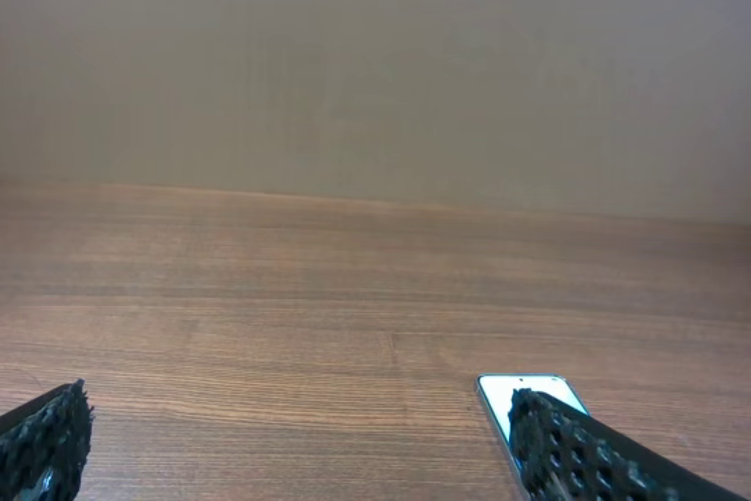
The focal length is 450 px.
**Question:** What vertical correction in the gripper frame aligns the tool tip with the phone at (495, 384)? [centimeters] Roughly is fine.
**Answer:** down: 16

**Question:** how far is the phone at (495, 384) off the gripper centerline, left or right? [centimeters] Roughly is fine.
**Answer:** right: 14

